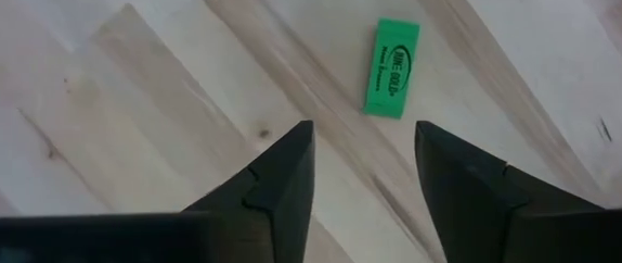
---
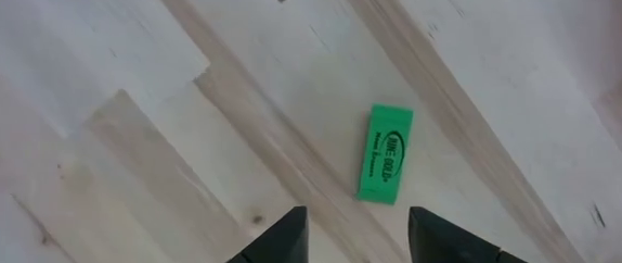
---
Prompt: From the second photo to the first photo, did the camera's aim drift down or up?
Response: down

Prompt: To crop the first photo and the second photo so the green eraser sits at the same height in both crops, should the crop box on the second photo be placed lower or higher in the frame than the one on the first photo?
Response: lower

